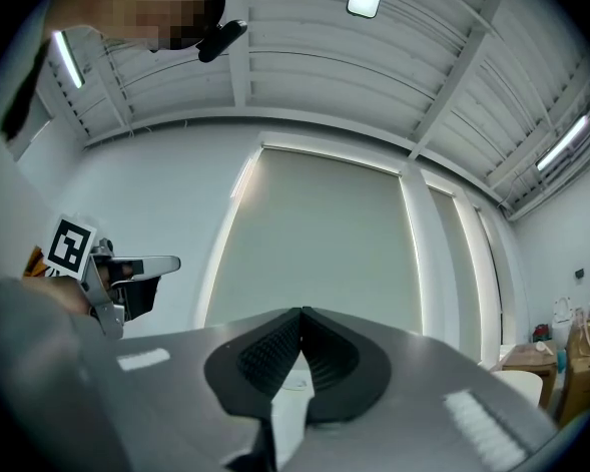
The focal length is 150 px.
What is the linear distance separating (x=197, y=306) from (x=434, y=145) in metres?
2.73

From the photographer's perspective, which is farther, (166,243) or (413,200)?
(413,200)

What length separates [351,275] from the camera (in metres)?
0.98

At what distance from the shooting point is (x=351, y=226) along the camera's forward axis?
3.727 feet

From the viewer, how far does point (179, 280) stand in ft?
2.40

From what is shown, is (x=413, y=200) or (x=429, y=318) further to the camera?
(x=413, y=200)

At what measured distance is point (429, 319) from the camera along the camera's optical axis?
0.82 metres

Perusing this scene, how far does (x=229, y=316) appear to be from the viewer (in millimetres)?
783

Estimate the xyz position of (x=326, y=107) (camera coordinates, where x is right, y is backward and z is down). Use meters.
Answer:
(0.308, -1.265, -1.332)

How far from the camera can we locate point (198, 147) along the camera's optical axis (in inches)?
47.06

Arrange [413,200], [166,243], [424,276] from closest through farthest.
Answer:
1. [166,243]
2. [424,276]
3. [413,200]

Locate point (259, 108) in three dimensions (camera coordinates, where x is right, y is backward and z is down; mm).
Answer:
(-352, -1187, -1223)

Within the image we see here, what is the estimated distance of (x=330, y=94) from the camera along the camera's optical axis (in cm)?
113.5

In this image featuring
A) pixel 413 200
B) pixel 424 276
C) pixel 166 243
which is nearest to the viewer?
pixel 166 243

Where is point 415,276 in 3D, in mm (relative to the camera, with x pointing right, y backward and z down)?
(975, -1011, 334)

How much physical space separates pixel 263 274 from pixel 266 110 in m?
1.47

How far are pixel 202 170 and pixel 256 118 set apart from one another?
3.021 ft

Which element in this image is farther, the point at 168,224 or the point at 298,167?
the point at 298,167

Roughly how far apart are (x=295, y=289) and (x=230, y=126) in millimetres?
1705

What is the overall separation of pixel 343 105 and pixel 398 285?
1753 millimetres

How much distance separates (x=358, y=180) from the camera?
4.489ft

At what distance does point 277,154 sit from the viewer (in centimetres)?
140.9

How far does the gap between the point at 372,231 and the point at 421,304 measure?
71.6cm
